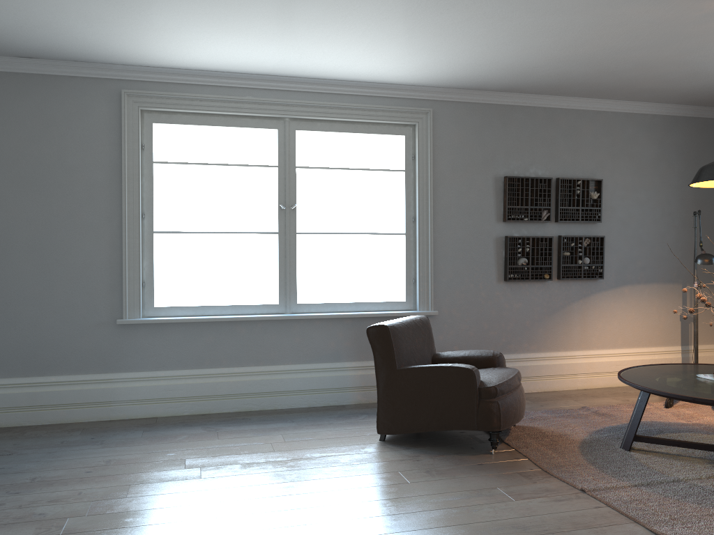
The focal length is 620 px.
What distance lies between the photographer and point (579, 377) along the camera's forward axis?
5.82 metres

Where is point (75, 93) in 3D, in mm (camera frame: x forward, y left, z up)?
(4746, 2160, 1305)

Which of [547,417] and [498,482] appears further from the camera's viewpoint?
[547,417]

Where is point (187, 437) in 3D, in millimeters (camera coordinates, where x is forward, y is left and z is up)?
(4275, 1174, -1206)

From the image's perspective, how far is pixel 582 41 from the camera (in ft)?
14.1

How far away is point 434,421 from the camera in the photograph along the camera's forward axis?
3.96m

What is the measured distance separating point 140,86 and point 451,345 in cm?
339

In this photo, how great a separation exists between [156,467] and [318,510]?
1.20 m

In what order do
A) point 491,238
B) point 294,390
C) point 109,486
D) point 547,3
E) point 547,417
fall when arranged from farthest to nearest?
point 491,238 → point 294,390 → point 547,417 → point 547,3 → point 109,486

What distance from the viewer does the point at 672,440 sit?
380 cm

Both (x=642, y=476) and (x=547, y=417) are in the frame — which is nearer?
(x=642, y=476)

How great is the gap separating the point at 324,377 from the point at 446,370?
1549 millimetres

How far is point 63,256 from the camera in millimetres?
4723

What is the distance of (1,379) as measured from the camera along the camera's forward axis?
4.61 meters

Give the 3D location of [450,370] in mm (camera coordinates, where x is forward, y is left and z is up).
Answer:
(3914, -594, -676)

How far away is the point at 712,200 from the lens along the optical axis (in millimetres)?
6262

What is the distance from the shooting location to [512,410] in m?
3.93

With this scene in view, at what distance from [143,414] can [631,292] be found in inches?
180

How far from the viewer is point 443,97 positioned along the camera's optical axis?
5.49 m

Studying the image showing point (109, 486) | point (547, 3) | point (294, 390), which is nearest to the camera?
point (109, 486)

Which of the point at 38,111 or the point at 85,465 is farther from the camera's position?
the point at 38,111

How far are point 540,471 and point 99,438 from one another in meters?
2.92

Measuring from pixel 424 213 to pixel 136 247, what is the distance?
242cm
